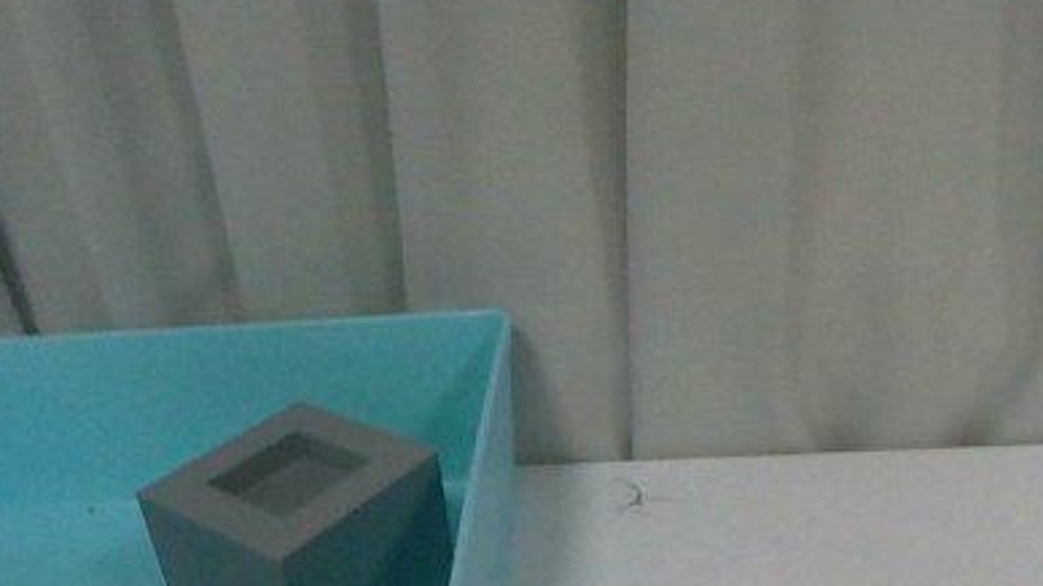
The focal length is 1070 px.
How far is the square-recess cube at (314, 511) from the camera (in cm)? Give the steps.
Actual size ≈ 12.4 cm
Edges: (147, 523), (445, 503)
Size in pixels = √((445 - 147)² + (523 - 503)²) = 299 px
Distance = focal length × actual size / size in pixels = 1070 × 12.4 / 299 = 44.4 cm
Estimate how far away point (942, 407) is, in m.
0.607
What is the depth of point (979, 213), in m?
0.536
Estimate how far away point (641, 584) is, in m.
0.521
